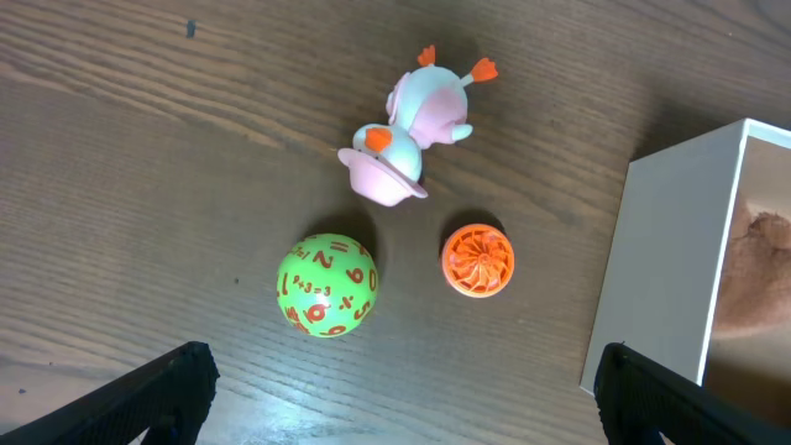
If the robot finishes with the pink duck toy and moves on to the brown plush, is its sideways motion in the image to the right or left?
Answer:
Right.
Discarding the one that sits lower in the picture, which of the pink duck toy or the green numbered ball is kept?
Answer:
The pink duck toy.
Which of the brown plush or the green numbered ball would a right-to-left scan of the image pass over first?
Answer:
The brown plush.
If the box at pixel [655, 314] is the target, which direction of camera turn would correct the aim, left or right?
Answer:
Right.
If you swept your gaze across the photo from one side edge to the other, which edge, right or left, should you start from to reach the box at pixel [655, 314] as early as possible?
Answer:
Right.
